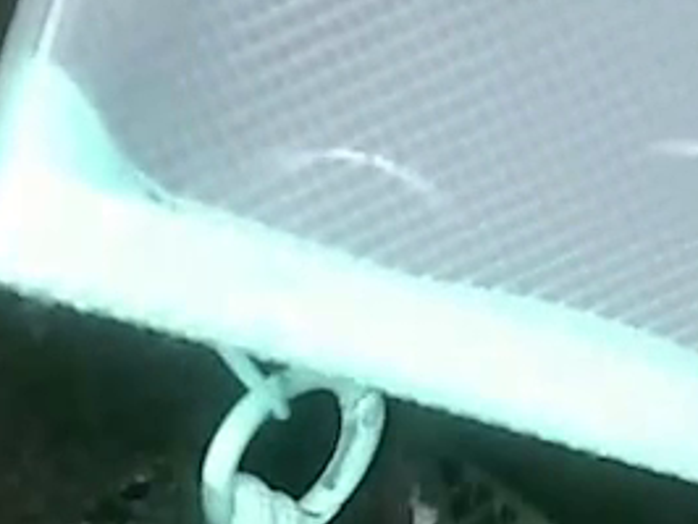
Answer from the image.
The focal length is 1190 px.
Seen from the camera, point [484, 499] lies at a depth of 4.7 inches.
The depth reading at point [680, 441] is 4.4 inches.
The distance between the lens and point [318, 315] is 4.1 inches.
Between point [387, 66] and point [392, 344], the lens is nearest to point [392, 344].
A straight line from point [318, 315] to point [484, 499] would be 1.2 inches long.
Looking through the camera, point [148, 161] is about 4.9 inches away.
